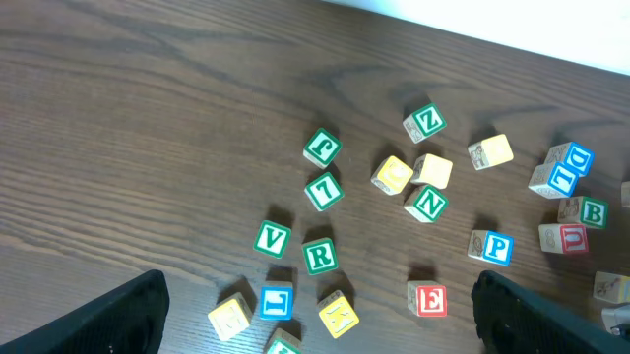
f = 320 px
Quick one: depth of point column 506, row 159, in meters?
0.348 meters
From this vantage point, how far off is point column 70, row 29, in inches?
14.3 inches
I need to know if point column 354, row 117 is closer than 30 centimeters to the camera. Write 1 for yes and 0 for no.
0
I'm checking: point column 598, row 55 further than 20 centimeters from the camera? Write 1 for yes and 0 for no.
1
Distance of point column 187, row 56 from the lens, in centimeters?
37.0 centimeters
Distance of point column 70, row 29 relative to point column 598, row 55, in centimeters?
63.1 centimeters
